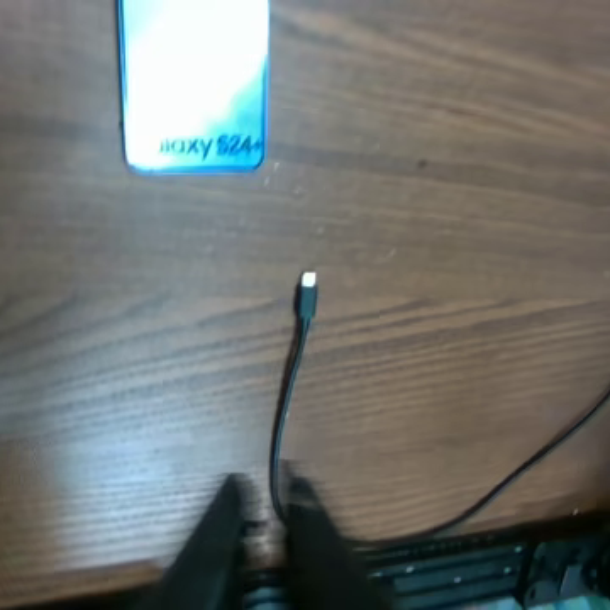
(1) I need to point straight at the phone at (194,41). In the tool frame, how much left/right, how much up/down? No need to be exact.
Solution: Left by 0.04 m, then up by 0.07 m.
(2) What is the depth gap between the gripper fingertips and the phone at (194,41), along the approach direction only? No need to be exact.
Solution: Roughly 0.24 m.
